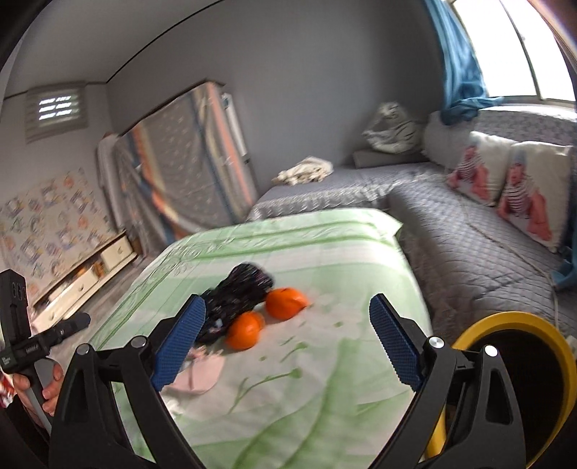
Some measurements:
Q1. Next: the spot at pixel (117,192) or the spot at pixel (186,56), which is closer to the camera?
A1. The spot at pixel (186,56), by the look of it.

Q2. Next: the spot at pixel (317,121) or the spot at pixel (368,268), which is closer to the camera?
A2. The spot at pixel (368,268), by the look of it.

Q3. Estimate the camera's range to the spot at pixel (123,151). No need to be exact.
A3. Around 2.0 m.

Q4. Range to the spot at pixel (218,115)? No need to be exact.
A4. I'd estimate 1.7 m.

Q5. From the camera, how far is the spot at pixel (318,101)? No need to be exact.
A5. Maybe 1.9 m.

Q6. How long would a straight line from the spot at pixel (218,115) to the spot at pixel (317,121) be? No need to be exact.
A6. Somewhere around 1.0 m.

